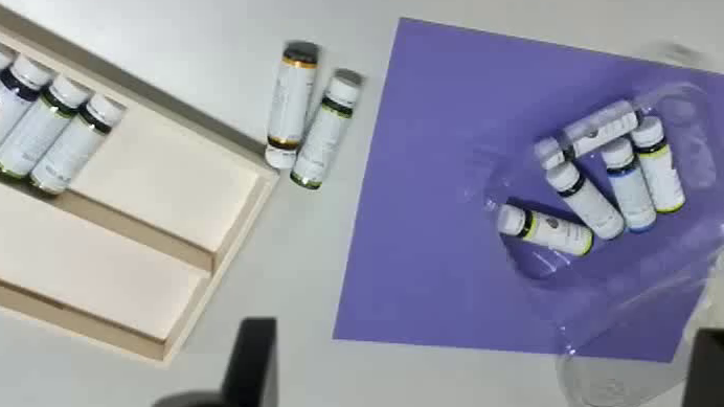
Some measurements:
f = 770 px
The z-distance from the camera to point (668, 397) is 73.8cm.
The z-distance from the camera to the open lid at (611, 387) is 71.5cm.
The z-distance from the camera to point (685, 120) is 60.5cm.
The z-distance from the camera to the purple sheet at (412, 200) is 59.4cm.
The z-distance from the camera to point (224, 243) is 56.9cm.
The z-distance from the camera to point (103, 50) is 50.4cm.
